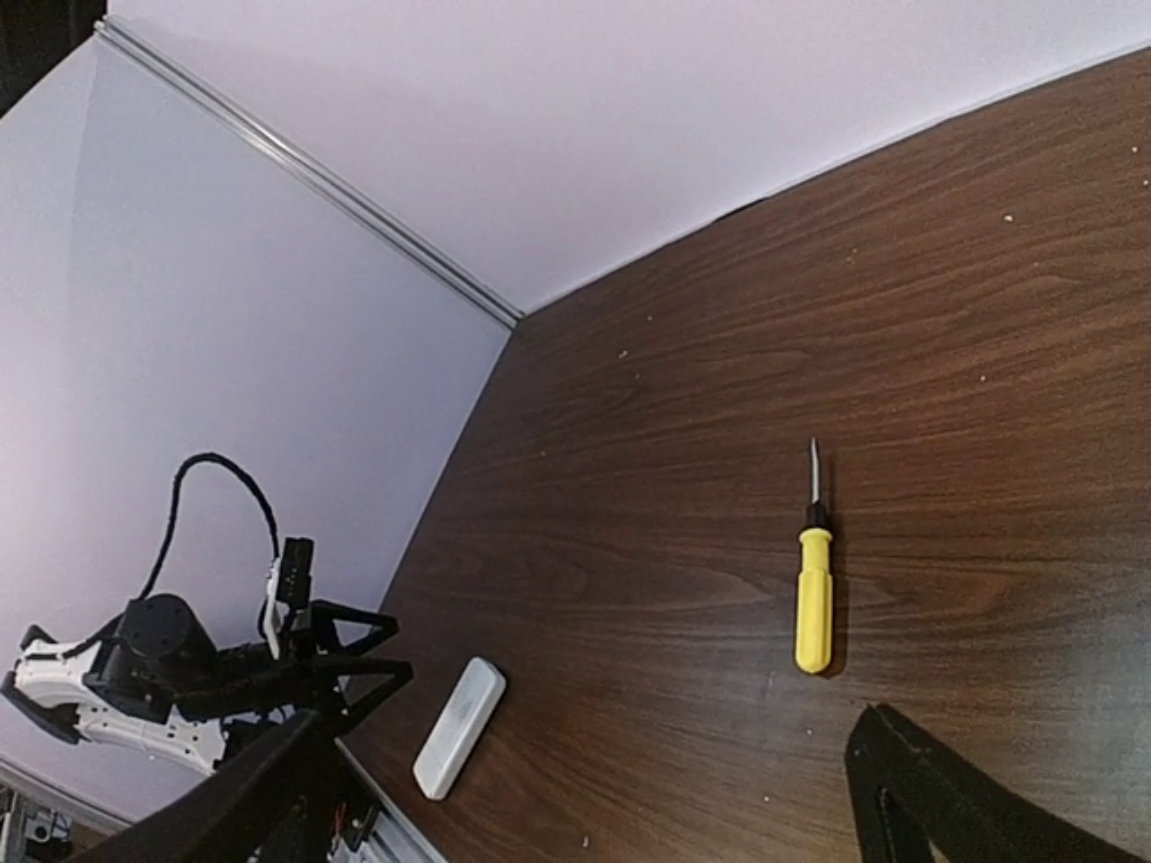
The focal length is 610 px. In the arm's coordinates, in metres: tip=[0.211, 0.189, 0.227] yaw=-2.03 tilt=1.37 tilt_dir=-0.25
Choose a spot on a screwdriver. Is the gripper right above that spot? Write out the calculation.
Screwdriver: at (813, 603)
Going straight down, the gripper lands at: (966, 820)
Gap right in the picture ~ -0.039 m
Gap up in the picture ~ 0.136 m
Picture right, in the arm's axes = (cos(yaw), sin(yaw)) = (cos(-2.03), sin(-2.03)) = (-0.443, -0.896)
Picture up, in the arm's axes = (-sin(yaw), cos(yaw)) = (0.896, -0.443)
Move = gap right * picture right + gap up * picture up = -0.039 * (-0.443, -0.896) + 0.136 * (0.896, -0.443) = (0.139, -0.025) m
Target = tip + move = (0.211, 0.189) + (0.139, -0.025) = (0.350, 0.164) m
Length of the move = sqrt(0.139**2 + (-0.025)**2) = 0.141 m
Lined up (within 0.02 m)? 0.141 >= 0.02, so no
